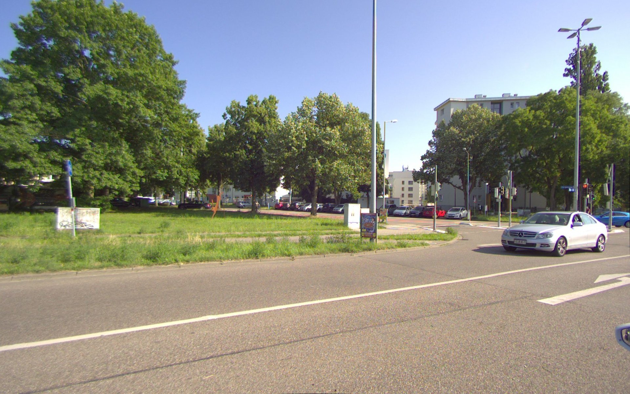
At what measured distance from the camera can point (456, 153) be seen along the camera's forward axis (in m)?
53.5

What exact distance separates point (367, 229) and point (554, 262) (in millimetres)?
5701

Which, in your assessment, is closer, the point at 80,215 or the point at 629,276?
the point at 629,276

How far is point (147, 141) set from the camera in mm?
33256

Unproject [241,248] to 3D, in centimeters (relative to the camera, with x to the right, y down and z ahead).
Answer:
(-214, 134, 916)

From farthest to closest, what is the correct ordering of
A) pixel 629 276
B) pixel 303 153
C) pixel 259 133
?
1. pixel 259 133
2. pixel 303 153
3. pixel 629 276

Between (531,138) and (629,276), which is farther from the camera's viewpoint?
(531,138)

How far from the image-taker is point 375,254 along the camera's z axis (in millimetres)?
9754

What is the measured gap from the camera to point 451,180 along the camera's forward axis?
68.9m

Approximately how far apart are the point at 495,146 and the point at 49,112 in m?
62.0

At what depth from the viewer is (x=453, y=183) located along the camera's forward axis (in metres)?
56.7

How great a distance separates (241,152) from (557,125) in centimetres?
4078

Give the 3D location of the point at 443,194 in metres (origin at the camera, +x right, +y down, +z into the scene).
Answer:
(27.45, -1.05, 70.49)

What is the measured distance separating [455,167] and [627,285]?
50.5m

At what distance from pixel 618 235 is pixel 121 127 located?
40.7 m

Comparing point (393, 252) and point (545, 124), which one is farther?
point (545, 124)

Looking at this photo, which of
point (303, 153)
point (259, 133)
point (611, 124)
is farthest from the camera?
point (611, 124)

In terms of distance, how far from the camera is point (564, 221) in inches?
445

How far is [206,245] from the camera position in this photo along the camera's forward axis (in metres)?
9.71

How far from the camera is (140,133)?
3345cm

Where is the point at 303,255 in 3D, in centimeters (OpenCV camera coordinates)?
(-40, 157, 940)

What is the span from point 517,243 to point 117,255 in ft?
42.0

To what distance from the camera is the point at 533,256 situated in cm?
963
